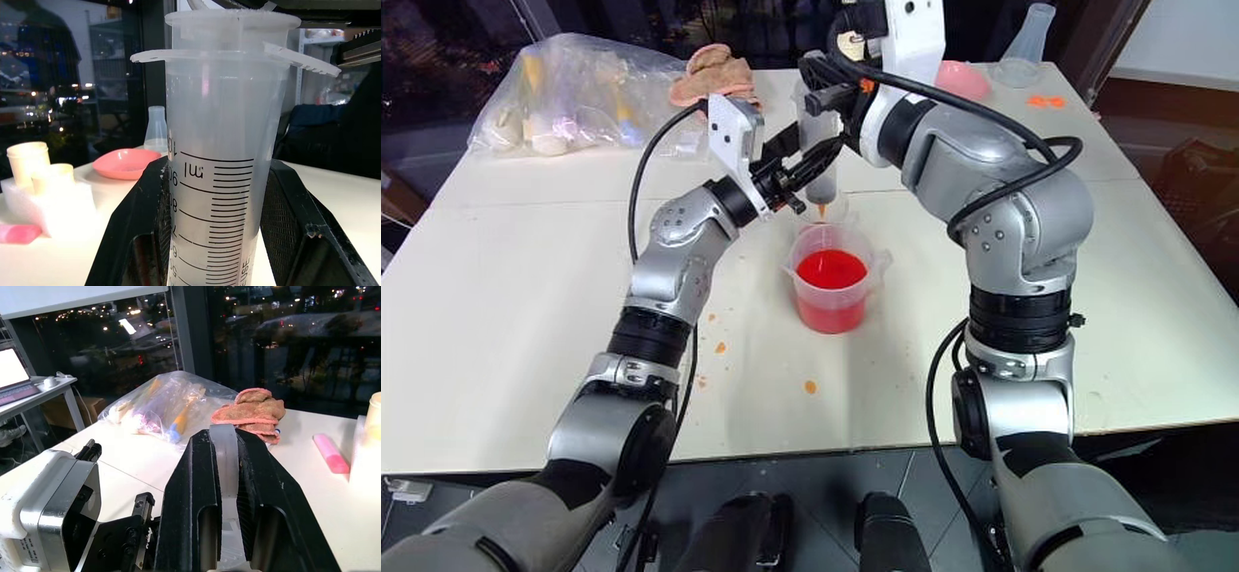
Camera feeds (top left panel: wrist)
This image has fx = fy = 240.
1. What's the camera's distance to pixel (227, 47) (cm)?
6.2cm
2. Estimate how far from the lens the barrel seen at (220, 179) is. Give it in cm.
7.0cm
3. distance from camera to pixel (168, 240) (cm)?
8.0cm
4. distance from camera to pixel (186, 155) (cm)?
7.2cm
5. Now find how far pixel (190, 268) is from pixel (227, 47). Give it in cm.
7.4cm
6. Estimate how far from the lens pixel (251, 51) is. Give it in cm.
6.3cm
